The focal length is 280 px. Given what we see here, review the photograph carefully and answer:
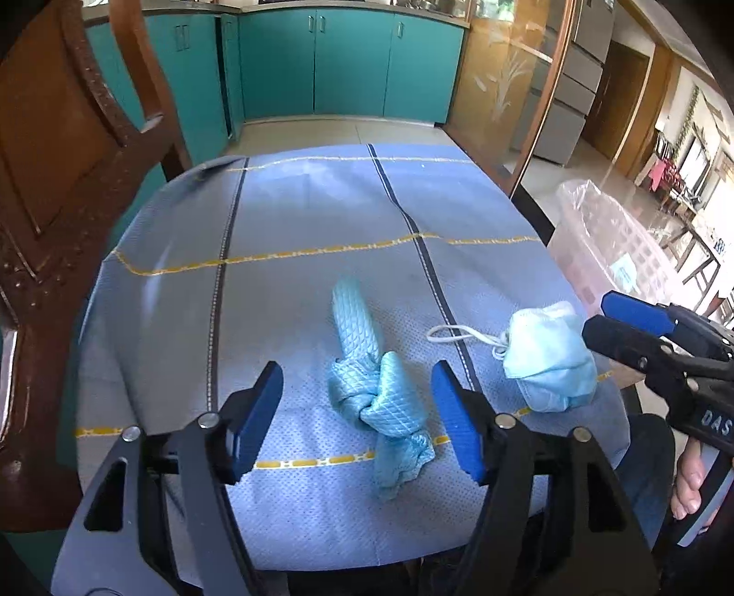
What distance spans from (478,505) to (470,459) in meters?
0.086

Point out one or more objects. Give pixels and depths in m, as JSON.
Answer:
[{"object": "knotted quilted cloth", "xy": [376, 394], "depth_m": 0.133}]

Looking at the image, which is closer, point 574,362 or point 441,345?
point 574,362

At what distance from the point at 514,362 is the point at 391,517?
10.5 centimetres

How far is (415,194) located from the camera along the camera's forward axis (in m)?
0.265

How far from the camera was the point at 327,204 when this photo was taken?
9.79 inches

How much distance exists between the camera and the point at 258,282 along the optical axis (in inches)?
7.59

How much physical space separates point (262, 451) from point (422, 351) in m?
0.110

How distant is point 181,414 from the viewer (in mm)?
131

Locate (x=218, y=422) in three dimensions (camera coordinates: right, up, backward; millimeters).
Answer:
(-41, -38, -69)

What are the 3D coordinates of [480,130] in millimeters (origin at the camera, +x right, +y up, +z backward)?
(646, 855, -1189)

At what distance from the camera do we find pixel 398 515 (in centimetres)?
10.9

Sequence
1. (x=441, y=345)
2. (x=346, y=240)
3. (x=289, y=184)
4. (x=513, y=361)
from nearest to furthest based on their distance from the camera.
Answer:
(x=513, y=361) → (x=441, y=345) → (x=346, y=240) → (x=289, y=184)

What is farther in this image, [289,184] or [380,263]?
[289,184]

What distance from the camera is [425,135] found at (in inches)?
55.78

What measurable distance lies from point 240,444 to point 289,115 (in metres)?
1.753

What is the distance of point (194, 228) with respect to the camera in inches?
8.91

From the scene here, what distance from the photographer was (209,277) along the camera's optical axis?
7.60 inches
